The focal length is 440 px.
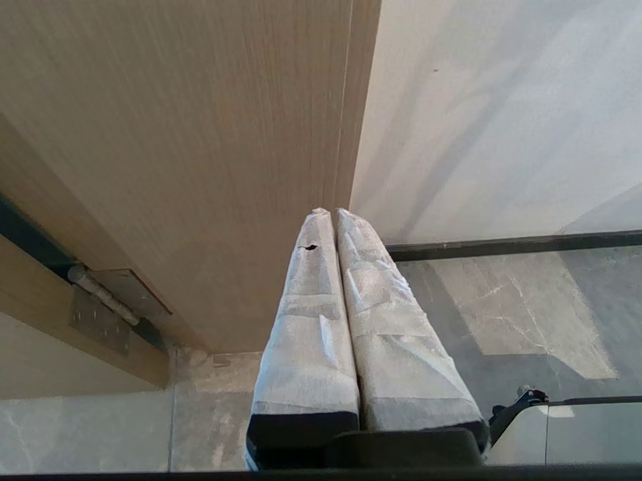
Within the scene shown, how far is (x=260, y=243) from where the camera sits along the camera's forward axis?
0.38m

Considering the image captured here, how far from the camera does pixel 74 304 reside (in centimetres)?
42.5

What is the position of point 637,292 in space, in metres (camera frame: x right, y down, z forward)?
(0.555, 0.093, 0.797)

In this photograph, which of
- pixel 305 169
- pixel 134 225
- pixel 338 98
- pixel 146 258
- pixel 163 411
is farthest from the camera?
pixel 163 411

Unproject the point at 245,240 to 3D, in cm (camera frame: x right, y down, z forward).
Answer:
(-6.6, 0.0, 37.6)

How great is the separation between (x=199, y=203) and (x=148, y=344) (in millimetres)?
380

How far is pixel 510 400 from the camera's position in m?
0.70

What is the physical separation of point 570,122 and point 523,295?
35.8 centimetres

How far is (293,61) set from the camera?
0.22 metres

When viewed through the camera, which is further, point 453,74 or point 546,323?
point 546,323

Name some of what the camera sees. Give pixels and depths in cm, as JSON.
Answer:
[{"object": "dull metal hinge", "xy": [103, 313], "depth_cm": 48.3}, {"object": "door", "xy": [167, 133], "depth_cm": 25.2}]

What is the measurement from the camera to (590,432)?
460mm

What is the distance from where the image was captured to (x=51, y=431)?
67.2 centimetres

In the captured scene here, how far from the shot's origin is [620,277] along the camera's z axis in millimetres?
810

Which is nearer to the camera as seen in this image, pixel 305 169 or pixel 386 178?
pixel 305 169

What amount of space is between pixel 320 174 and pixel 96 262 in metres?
0.24

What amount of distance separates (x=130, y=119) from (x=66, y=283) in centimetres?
24.9

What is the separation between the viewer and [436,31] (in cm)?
39.5
